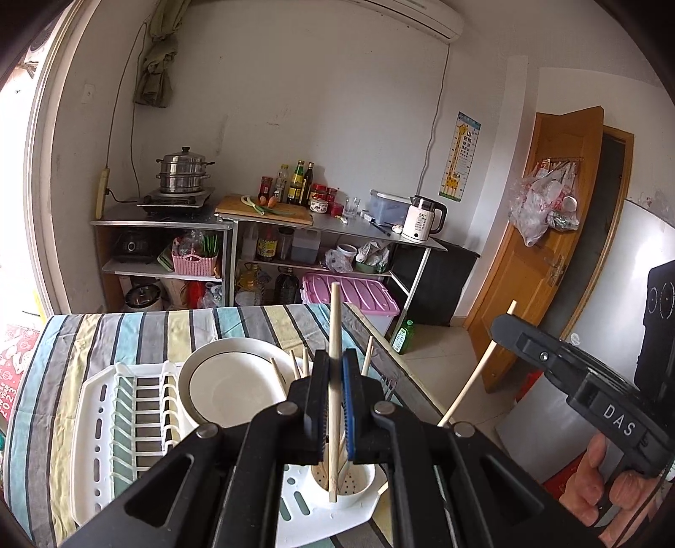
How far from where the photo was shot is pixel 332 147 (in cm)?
137.2

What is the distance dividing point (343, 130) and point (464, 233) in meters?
1.280

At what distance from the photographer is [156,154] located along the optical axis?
108.3 cm

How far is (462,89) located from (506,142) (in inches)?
20.59

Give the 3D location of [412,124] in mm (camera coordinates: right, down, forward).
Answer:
(513, -1081, 1384)

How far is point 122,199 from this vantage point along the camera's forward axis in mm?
1004

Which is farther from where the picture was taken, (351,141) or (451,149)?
(451,149)

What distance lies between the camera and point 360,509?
21.5 centimetres

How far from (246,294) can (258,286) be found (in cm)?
10.0

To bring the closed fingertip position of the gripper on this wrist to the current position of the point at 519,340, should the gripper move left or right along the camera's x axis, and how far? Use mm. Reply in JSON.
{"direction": "right", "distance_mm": 104}

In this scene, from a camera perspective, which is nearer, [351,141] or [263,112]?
[263,112]

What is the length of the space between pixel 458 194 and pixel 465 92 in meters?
0.829

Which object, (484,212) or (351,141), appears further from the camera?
(484,212)

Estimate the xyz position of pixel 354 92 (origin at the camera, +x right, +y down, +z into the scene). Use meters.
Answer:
(0.123, -1.183, 1.220)

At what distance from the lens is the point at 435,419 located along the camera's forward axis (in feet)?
1.224

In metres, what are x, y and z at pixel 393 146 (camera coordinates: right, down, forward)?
(0.380, -0.911, 1.442)

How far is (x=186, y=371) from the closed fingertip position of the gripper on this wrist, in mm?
228

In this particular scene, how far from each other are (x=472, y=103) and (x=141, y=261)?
2.369m

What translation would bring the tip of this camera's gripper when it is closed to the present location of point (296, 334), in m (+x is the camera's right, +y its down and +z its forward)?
(-0.072, 0.051, 0.364)

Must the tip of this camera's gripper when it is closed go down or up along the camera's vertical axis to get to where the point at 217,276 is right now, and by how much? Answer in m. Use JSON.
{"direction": "up", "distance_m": 0.096}

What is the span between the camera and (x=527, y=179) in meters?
1.173

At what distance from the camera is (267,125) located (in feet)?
4.005

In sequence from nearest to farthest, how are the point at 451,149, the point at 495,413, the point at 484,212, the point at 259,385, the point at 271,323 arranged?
the point at 259,385 → the point at 271,323 → the point at 495,413 → the point at 451,149 → the point at 484,212

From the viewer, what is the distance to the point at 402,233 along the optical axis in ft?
4.427

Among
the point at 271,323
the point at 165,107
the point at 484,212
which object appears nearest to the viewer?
the point at 271,323

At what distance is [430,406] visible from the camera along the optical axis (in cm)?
39.7

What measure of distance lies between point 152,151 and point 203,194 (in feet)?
1.859
